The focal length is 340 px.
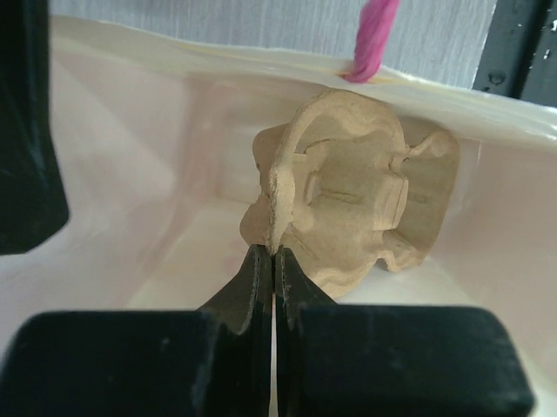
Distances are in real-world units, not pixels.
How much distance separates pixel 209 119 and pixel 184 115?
0.026 meters

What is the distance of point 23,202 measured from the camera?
65 millimetres

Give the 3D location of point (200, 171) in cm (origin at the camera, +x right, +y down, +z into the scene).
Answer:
(-8.5, -4.2, 36.8)

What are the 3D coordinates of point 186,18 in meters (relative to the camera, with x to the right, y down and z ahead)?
(-0.089, -0.184, 0.325)

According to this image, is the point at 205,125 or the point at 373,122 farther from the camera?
the point at 205,125

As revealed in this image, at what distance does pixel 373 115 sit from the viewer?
0.163 meters

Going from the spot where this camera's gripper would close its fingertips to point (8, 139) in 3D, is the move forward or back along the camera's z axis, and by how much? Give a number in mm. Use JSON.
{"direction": "back", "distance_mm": 93}

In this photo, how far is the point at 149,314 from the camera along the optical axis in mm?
33

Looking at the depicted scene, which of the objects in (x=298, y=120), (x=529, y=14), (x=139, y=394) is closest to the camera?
(x=139, y=394)

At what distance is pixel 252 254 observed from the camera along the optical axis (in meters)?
0.126

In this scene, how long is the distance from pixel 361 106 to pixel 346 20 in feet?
0.652

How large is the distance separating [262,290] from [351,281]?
0.368ft

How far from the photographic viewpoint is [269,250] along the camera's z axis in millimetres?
133

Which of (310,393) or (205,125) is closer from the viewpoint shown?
(310,393)

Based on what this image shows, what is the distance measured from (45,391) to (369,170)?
0.187 meters

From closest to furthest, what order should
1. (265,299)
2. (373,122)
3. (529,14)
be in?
1. (265,299)
2. (373,122)
3. (529,14)

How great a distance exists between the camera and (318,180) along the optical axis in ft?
0.675

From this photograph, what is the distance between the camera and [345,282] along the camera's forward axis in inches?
7.56

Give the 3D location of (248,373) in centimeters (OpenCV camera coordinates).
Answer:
(-0.5, 2.8, 5.7)

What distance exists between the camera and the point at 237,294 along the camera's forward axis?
0.089m

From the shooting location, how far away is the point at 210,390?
34 mm

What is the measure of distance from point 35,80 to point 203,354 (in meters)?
0.051

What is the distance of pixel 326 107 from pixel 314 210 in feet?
0.255

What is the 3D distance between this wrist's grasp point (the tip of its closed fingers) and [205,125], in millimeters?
240

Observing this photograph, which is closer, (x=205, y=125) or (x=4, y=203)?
(x=4, y=203)

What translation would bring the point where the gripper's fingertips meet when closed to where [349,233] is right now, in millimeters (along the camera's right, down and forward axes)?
(45, -4, 55)

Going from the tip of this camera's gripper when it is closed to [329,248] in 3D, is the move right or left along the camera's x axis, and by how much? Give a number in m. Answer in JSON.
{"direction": "right", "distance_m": 0.033}
